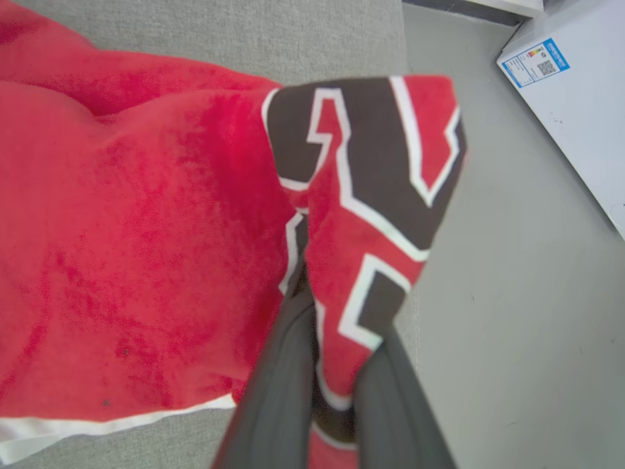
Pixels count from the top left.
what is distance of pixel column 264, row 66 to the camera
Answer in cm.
~16.7 centimetres

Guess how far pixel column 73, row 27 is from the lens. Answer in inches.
~5.4 inches

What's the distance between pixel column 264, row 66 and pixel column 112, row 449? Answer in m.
~0.201 metres

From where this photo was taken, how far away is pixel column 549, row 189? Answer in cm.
~68.2 centimetres

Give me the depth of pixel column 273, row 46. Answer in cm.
~16.9 centimetres

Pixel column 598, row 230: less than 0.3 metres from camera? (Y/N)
N

